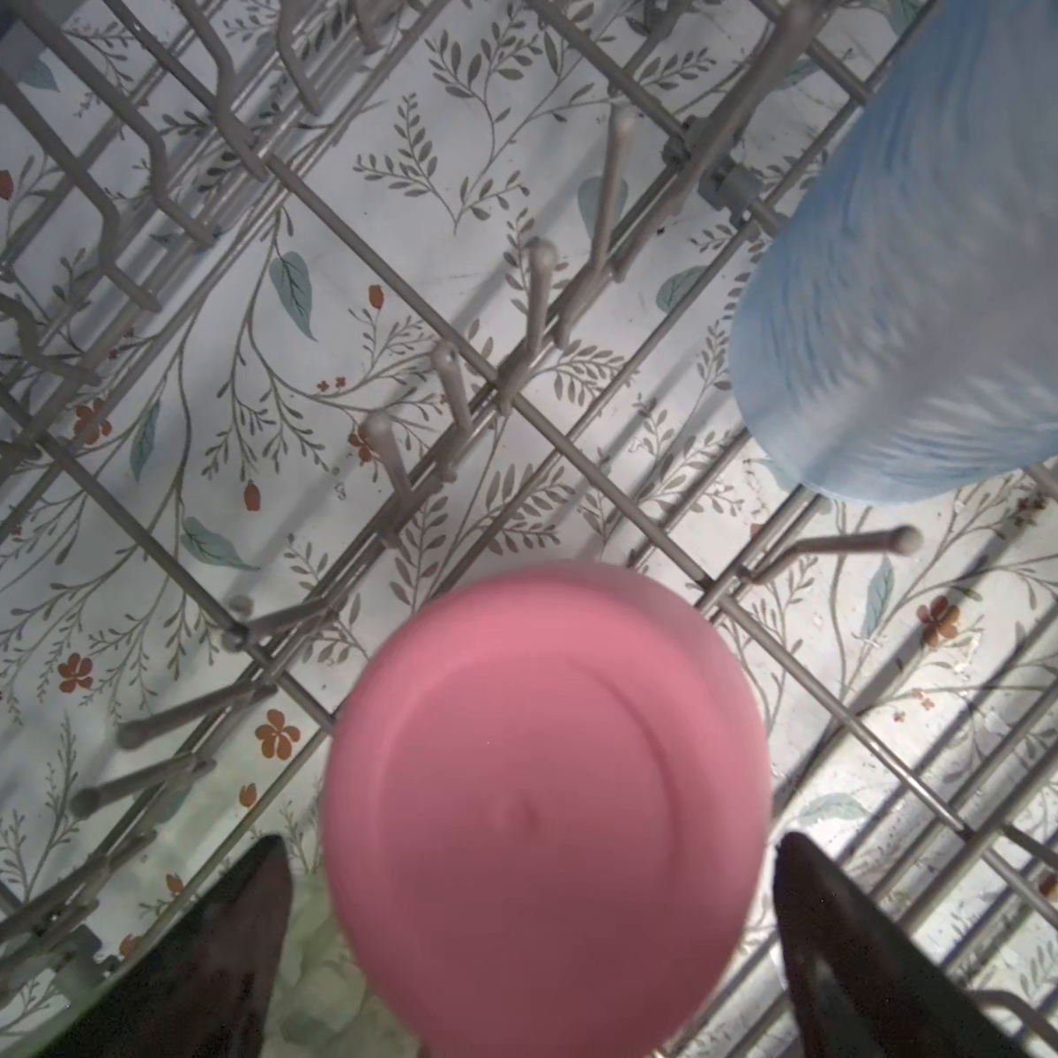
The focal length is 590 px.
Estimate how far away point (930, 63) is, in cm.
8.1
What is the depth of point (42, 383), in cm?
22.6
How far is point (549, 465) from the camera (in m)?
0.214
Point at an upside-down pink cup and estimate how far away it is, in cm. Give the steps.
Pixel: (544, 807)
Edge pixels: (320, 809), (770, 809)
Apparent span = 770 - 320 = 450 px
Real span ≈ 6.0 cm
Distance = focal length × real span / apparent span = 590 × 6.0 / 450 = 7.9 cm
